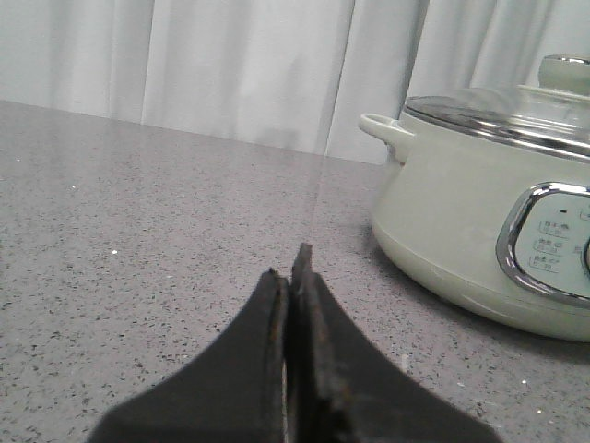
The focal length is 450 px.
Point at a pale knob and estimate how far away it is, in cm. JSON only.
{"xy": [563, 73], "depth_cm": 34.9}
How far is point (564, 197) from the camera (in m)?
0.274
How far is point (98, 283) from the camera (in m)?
0.301
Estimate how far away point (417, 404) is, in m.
0.059
